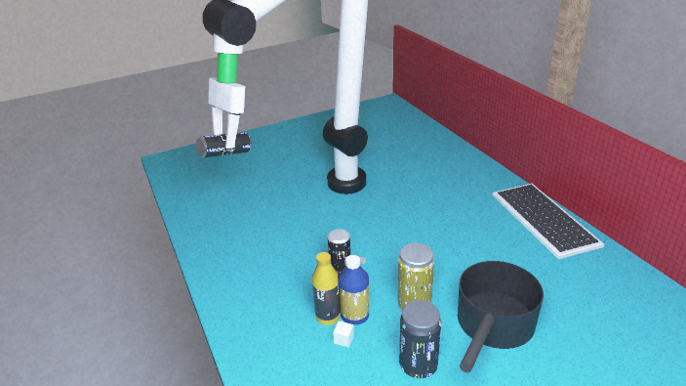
How much distance separates the camera from the spot at (145, 303)? Use m.
2.65 metres
Find the depth of the block near (343, 334). Use m.
1.20 metres
Estimate the distance between the camera and the jar near (420, 339). Use m.
1.07 metres
How far does the bottle near (353, 292) lie from the point of view of this shot? Use m.
1.21 metres
Check the photo: how much farther is the spot at (166, 154) than the spot at (559, 297)? Use m.
0.62 metres
Distance of the spot at (607, 341) from the lens? Use m.
1.21 metres
What's the z-distance of the spot at (321, 292) from the camera? Use m.
1.21 metres
Compare the spot at (177, 295) with the spot at (465, 314): which one is closer to the camera?
The spot at (465, 314)
